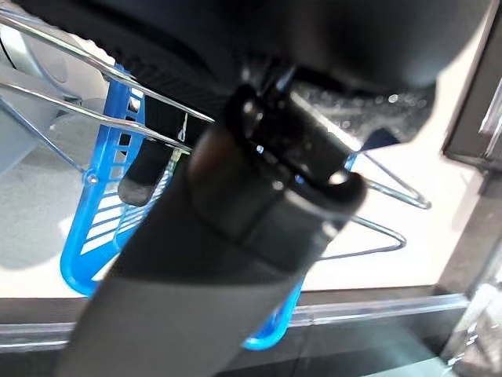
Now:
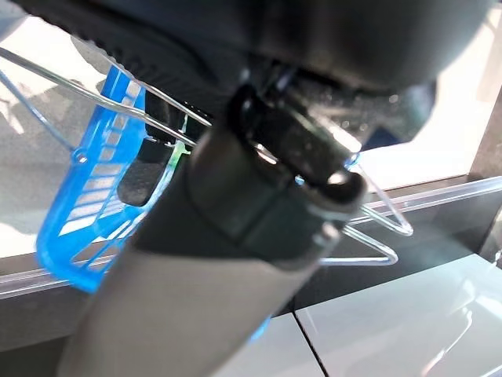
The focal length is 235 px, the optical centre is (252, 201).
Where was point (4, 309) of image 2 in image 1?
[43, 359]
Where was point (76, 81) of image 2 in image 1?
hidden
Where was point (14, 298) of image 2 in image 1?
[59, 349]
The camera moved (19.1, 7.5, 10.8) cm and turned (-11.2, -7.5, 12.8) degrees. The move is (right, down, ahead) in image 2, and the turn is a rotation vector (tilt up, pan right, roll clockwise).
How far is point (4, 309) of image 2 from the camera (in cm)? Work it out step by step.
Same point in image 1: (43, 359)
Lens distortion: too large to triangulate
Depth by eye ≈ 42.1 cm
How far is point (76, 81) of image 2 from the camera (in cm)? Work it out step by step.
Same point in image 1: hidden, so can't triangulate
Depth by eye ≈ 40.7 cm
